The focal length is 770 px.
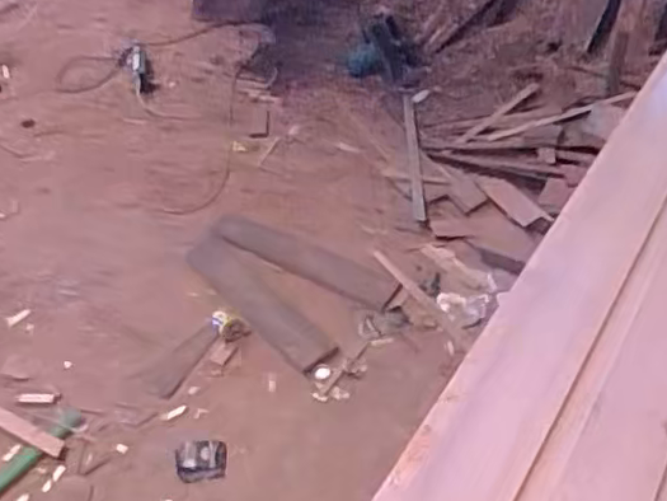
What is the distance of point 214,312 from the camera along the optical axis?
1972 mm

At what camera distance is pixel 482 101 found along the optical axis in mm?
2799

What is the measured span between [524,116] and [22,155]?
1694 millimetres

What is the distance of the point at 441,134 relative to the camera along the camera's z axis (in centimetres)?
261.0

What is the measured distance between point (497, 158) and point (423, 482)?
1.963 metres

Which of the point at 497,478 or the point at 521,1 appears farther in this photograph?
the point at 521,1

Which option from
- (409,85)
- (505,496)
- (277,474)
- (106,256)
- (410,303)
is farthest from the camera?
(409,85)

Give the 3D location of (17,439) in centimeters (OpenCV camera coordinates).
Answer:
(-70.3, 42.0, 172.8)

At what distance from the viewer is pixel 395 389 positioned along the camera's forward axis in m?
1.844

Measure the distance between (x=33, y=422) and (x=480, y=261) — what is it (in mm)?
1237

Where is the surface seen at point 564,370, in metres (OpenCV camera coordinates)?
(0.197, 0.102, 0.652)

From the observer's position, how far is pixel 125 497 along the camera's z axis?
64.46 inches

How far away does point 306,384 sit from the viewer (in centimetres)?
186.9

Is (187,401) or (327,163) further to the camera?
(327,163)

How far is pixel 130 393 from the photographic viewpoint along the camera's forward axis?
6.073 feet

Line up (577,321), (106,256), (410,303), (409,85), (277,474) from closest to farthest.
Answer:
(577,321) < (277,474) < (410,303) < (106,256) < (409,85)

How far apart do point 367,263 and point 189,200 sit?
605 mm

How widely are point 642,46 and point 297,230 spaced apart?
1.293 metres

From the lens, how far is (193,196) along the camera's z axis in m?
2.366

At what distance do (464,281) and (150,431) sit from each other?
917mm

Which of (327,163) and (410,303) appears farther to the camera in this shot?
(327,163)

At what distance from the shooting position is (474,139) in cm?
251.4

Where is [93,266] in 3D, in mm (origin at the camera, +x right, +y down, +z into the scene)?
(-687, 45, 2220)
